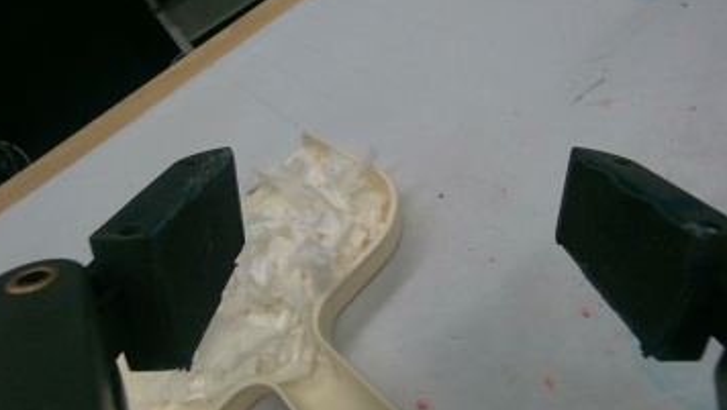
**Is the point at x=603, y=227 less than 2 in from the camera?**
no

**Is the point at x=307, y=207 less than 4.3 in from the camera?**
no

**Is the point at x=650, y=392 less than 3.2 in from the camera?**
no

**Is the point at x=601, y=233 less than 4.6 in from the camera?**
yes

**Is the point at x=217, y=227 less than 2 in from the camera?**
no

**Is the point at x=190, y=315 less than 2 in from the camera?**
no

